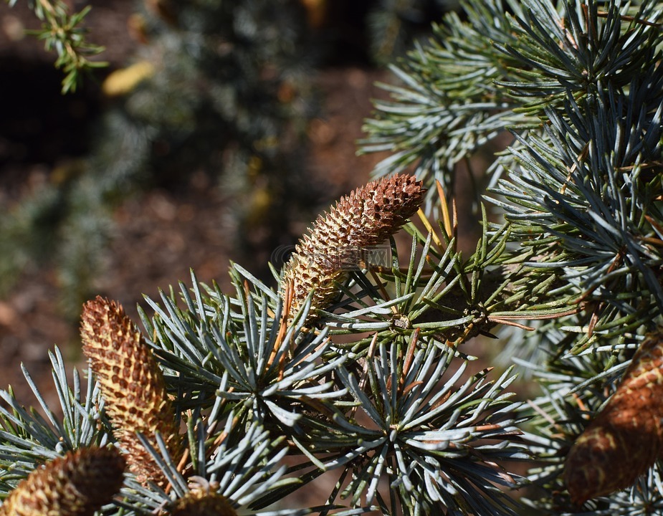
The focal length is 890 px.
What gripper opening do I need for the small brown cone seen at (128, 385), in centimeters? 1.5 cm
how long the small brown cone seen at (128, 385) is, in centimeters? 4.6 cm
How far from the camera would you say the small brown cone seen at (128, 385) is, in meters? 0.206 m
